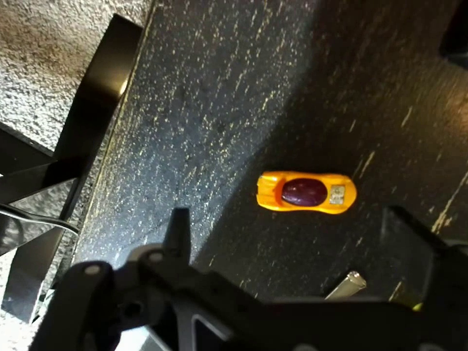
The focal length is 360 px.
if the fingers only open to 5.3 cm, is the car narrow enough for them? Yep.
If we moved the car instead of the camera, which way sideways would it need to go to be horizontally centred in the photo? Left.
